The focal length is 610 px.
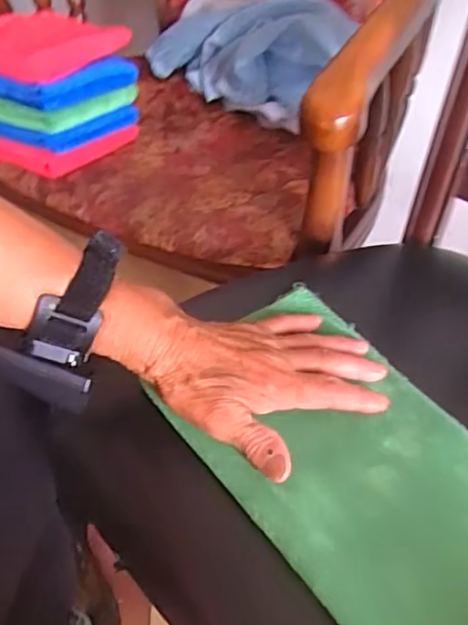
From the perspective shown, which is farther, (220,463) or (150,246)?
(150,246)

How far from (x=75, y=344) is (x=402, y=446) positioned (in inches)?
8.53

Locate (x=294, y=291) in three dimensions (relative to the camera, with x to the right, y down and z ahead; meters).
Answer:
(0.050, -0.016, 0.504)

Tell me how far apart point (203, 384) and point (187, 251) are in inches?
15.34

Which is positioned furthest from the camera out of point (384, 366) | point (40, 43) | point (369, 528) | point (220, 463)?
point (40, 43)

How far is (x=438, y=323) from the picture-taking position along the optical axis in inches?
24.77

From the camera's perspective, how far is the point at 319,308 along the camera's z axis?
48.8cm

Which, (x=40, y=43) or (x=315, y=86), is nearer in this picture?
(x=315, y=86)

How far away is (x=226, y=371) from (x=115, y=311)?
0.077 metres

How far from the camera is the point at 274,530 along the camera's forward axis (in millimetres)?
337

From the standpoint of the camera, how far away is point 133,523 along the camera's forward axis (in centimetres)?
43.0

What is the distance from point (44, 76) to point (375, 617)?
74.0 cm

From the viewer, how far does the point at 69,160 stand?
0.834 meters

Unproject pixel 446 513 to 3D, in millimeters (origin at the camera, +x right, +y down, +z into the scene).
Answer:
(126, 119, 349)

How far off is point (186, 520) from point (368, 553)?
126mm

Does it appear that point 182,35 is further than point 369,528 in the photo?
Yes

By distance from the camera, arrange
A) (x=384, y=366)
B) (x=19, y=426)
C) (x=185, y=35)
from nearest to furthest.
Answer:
1. (x=384, y=366)
2. (x=19, y=426)
3. (x=185, y=35)

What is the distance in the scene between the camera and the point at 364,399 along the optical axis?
40.3 cm

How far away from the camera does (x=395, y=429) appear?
0.403m

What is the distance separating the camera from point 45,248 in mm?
360

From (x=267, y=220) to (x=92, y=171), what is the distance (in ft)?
0.872

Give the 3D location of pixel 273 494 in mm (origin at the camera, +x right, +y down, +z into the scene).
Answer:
(23, 108, 354)

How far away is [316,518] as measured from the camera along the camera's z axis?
1.119 feet
